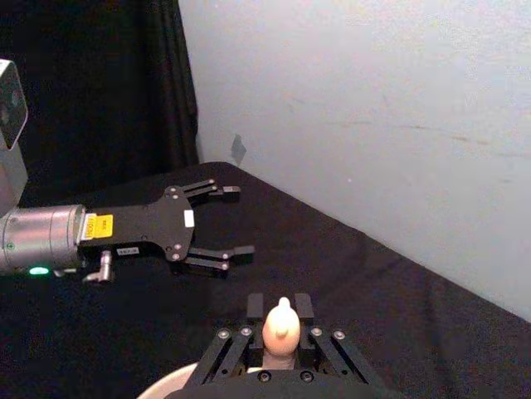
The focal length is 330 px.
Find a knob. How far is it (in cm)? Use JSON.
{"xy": [282, 325], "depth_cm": 12.9}
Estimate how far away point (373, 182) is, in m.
0.47
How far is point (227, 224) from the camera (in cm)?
55.5
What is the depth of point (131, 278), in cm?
43.8
